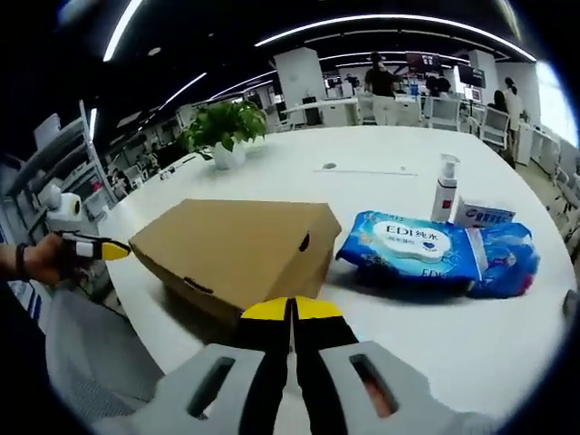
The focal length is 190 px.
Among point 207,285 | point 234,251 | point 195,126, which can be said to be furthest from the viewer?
point 195,126

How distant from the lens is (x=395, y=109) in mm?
2097

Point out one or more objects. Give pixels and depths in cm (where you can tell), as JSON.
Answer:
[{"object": "small white carton", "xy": [483, 214]}, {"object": "pump bottle", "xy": [444, 186], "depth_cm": 20.3}, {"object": "box", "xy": [236, 245], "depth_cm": 16.8}]

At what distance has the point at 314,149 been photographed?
70.1 cm

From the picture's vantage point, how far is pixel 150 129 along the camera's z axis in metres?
4.283

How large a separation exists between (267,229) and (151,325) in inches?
10.79

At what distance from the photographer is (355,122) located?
2.947m

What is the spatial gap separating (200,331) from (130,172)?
554.9cm

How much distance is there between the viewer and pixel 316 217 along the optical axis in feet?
0.622

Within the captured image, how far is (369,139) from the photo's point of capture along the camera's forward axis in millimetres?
685

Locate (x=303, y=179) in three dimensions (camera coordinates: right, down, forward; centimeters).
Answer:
(3.2, -9.1, 49.8)

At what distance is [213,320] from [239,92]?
634.7 centimetres

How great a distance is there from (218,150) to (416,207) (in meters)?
0.707

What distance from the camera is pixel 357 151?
1.931 ft

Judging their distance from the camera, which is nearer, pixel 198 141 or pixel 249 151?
pixel 198 141

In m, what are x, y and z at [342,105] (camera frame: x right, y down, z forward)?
(0.827, -1.761, 2.659)

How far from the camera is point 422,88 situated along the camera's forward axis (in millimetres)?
1867

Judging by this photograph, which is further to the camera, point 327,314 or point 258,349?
point 327,314
